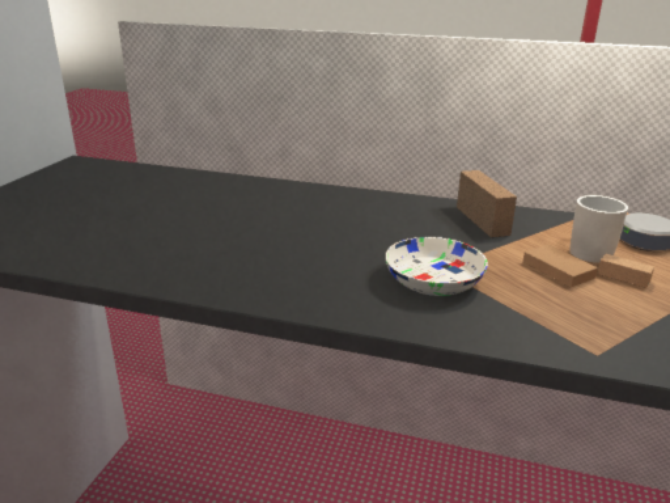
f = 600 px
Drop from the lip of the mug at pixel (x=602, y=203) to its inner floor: 81 millimetres
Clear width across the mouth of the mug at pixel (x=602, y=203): 65 millimetres
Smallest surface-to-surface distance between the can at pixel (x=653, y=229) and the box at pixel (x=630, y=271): 98 millimetres
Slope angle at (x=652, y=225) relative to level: 2 degrees
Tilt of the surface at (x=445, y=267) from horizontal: 0 degrees
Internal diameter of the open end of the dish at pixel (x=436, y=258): 139 millimetres
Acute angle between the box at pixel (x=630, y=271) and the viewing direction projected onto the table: 54 degrees
